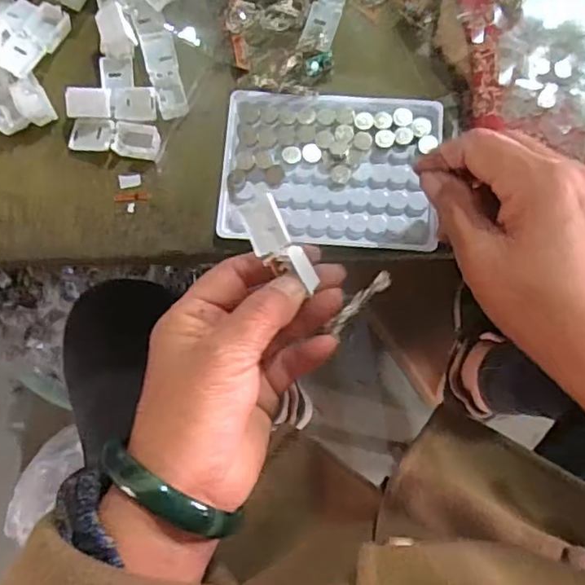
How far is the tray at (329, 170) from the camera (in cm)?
34.8
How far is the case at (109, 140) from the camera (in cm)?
35.2
